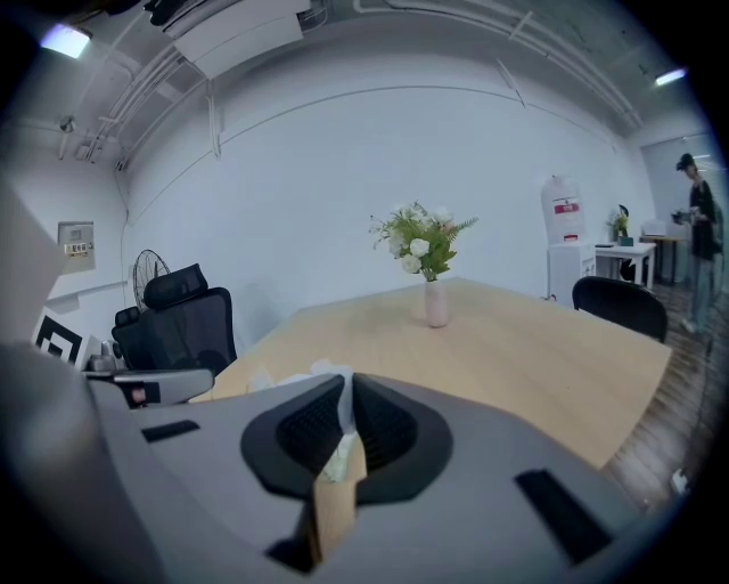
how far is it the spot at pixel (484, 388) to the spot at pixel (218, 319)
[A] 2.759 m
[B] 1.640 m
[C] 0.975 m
C
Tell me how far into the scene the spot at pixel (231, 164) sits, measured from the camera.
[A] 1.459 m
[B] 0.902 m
B
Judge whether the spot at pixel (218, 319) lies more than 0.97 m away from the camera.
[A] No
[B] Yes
A
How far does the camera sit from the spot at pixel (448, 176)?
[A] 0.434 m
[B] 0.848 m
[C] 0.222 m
B
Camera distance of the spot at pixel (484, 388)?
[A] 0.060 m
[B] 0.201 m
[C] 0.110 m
B
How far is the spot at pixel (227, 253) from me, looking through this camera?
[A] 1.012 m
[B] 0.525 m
A
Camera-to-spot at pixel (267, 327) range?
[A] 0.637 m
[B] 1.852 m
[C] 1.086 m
C
